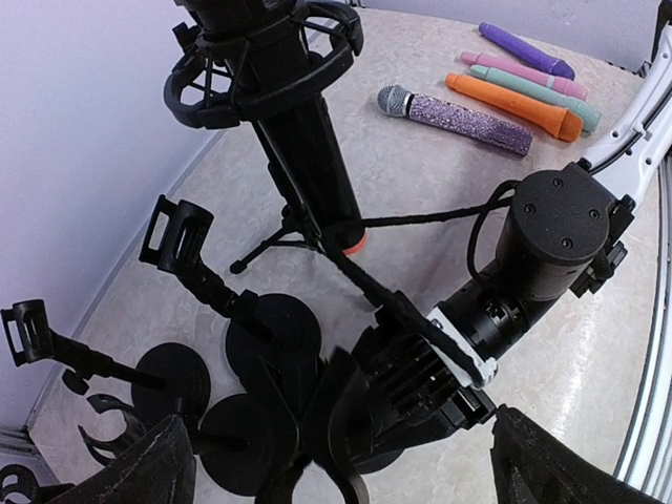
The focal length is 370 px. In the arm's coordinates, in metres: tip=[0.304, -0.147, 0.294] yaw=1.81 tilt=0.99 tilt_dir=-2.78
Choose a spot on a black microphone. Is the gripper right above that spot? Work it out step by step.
Black microphone: at (250, 42)
Spot straight below the gripper: (380, 441)
Gap right in the image ≈ -0.026 m
Gap up in the image ≈ 0.133 m
Image right, in the arm's axes = (cos(yaw), sin(yaw)) = (cos(1.81), sin(1.81)) = (-0.237, 0.972)
Image up, in the arm's axes = (-sin(yaw), cos(yaw)) = (-0.972, -0.237)
Move = gap right * image right + gap up * image up = -0.026 * (-0.237, 0.972) + 0.133 * (-0.972, -0.237) = (-0.123, -0.057) m
Goal = tip + move = (0.304, -0.147) + (-0.123, -0.057) = (0.181, -0.204) m
Distance to move = sqrt((-0.123)^2 + (-0.057)^2) = 0.136 m
Lined up (within 0.02 m)? 0.136 >= 0.02, so no
